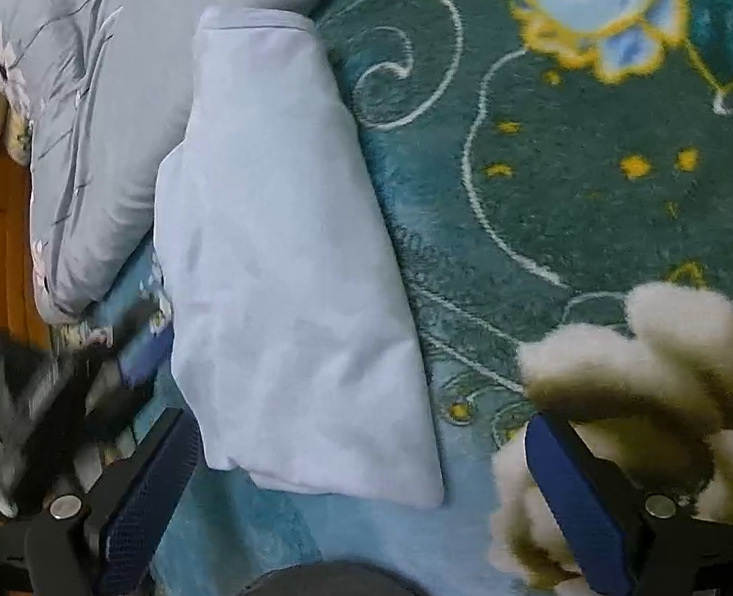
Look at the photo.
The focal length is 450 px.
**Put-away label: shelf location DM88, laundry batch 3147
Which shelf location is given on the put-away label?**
The shelf location is DM88.

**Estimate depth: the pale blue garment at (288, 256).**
About 199 mm.

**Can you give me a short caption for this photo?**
Folded pale cloth on a floral blanket

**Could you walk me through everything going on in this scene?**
A pale, folded piece of cloth lies on a teal and green blanket decorated with large flowers and curling white lines. A grey patterned cushion or piece of bedding sits at the upper left, with a blurry dark object below it. Two dark gripper fingers with blue pads reach in from the bottom corners.

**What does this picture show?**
It shows a folded pale cloth lying on a flowered teal blanket, with a gripper's two fingers in view at the bottom.

